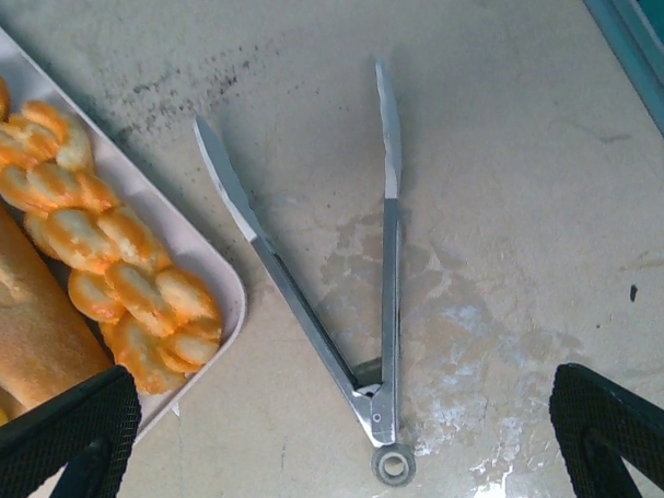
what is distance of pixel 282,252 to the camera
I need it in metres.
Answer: 0.276 metres
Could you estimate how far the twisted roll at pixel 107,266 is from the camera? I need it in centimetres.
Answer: 26.5 centimetres
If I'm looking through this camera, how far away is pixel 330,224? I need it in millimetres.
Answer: 275 millimetres
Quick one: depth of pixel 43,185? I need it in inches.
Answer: 10.7 inches
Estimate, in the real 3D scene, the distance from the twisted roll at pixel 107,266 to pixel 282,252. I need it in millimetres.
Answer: 108 millimetres
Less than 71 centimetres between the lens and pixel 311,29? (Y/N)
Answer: Y
